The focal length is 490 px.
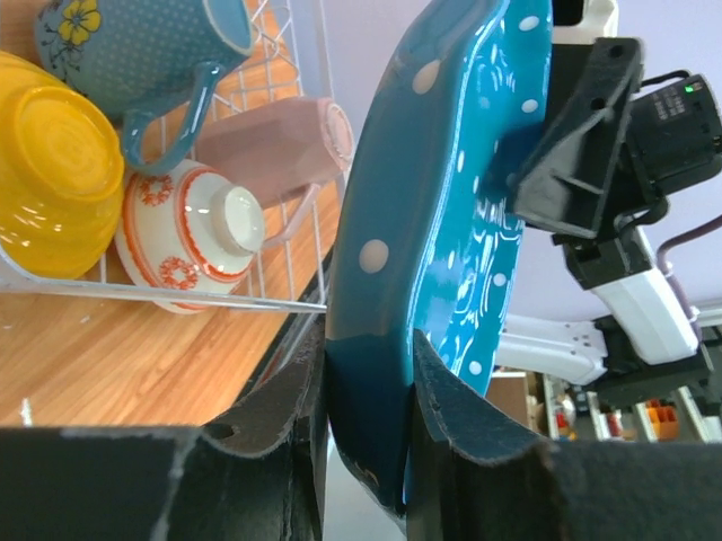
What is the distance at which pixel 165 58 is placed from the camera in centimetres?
27.4

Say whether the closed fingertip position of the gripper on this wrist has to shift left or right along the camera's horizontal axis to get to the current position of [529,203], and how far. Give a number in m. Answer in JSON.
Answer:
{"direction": "right", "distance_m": 0.071}

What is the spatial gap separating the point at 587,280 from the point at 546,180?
21.0cm

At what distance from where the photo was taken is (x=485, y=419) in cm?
7.7

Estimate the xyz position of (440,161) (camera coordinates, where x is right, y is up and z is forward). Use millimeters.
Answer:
(19, 26, 115)

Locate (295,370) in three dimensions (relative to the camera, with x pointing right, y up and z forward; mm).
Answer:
(-14, -21, 101)

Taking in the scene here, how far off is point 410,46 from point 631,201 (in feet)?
0.922

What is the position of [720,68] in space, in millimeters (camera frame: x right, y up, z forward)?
(470, 265, 621)

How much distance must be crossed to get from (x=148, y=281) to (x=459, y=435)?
0.284 metres

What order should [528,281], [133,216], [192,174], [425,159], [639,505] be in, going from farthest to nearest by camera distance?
[528,281] → [192,174] → [133,216] → [425,159] → [639,505]

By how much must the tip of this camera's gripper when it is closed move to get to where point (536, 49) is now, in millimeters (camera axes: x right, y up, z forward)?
(72, 113, 55)

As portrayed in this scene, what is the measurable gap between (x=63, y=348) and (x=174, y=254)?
84 mm

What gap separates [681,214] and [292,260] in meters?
0.589

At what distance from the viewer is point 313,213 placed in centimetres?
63.4

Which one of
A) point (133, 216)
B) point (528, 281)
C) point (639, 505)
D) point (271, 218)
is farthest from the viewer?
point (528, 281)

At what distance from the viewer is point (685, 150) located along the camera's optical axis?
299mm

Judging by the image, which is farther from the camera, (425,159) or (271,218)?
(271,218)

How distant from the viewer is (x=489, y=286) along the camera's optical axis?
0.829ft

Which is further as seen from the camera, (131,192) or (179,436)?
(131,192)

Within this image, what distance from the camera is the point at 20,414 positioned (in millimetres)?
261

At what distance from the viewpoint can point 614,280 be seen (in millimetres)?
392

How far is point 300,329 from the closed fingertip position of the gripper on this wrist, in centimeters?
40.8

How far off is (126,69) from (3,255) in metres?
0.164

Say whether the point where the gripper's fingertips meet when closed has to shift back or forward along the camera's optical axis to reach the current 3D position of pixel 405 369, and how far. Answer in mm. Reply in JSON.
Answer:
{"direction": "back", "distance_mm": 38}

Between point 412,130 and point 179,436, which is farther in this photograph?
point 412,130

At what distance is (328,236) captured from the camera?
2.175 feet

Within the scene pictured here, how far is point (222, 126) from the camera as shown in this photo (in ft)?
1.281
